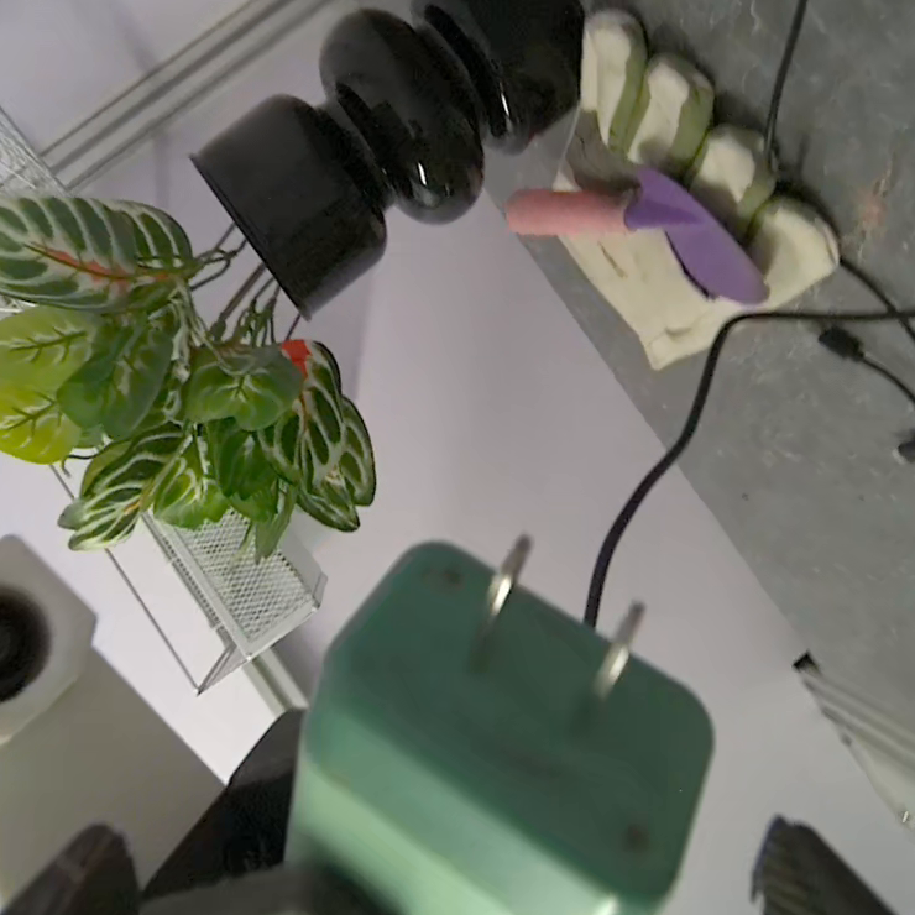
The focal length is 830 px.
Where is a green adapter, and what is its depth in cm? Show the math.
Position in the image: (500, 752)
Opposite edges: (387, 908), (608, 643)
Size in pixels = √((608 − 387)² + (908 − 643)²) = 345 px
Physical size ≈ 3.7 cm
Distance from the camera = focal length × physical size ÷ size in pixels = 830 × 3.7 ÷ 345 = 8.9 cm
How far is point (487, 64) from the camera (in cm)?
37.9
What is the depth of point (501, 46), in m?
0.377
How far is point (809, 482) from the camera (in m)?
0.480
